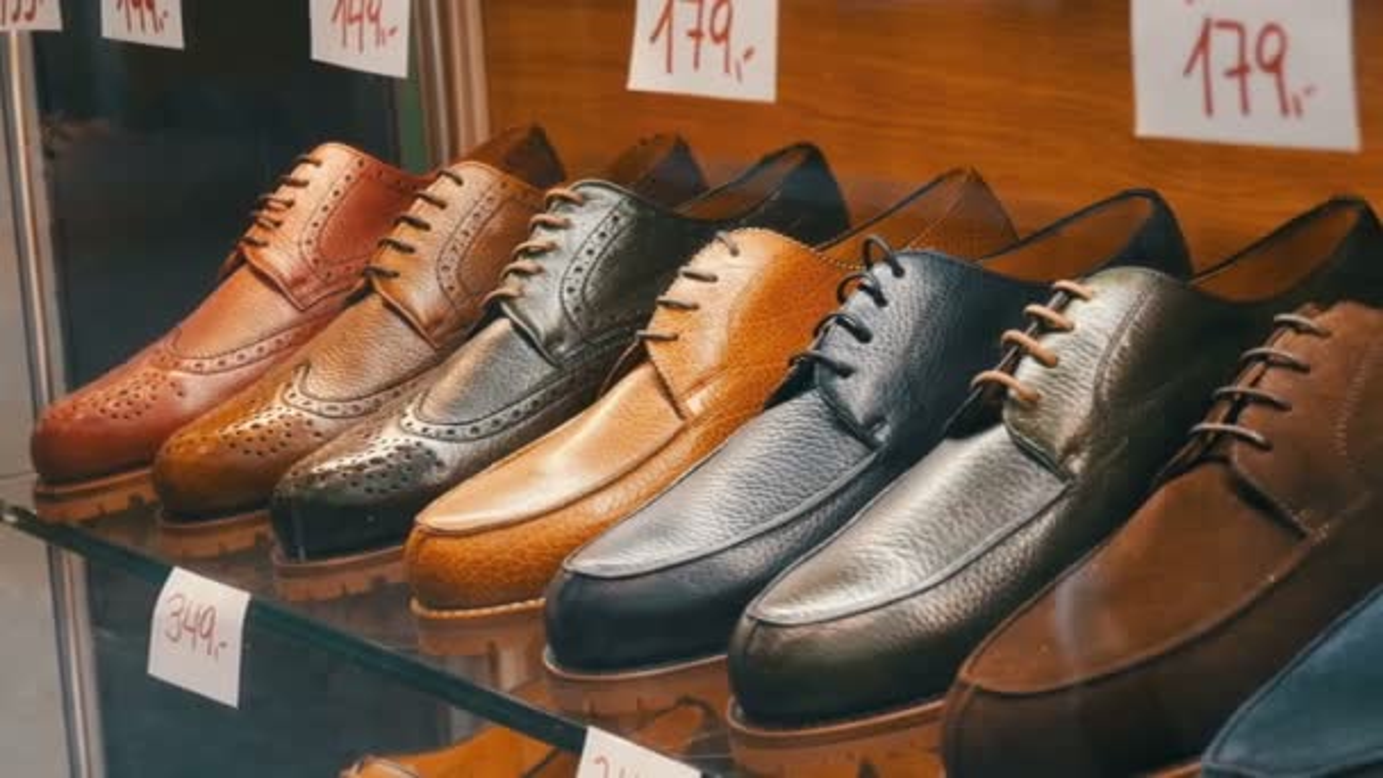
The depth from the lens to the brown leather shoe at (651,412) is 1.24 m.
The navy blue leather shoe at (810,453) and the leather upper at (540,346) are 0.16 m apart.
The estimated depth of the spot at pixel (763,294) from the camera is 1.26 m.
